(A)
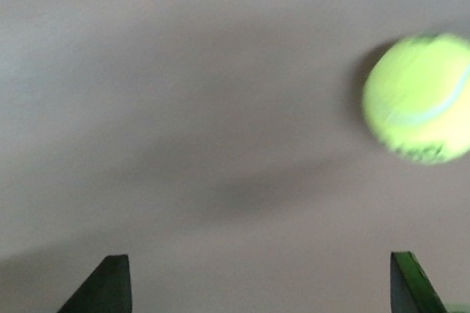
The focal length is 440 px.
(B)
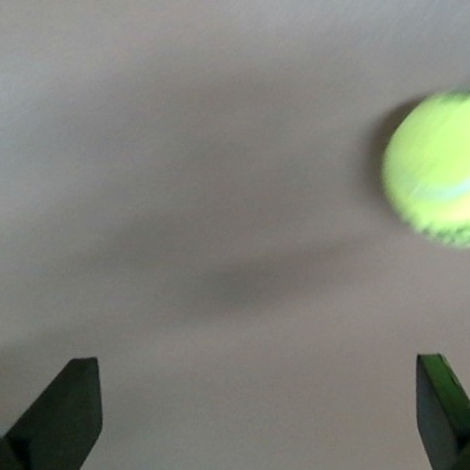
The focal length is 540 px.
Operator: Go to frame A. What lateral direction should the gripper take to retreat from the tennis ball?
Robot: left
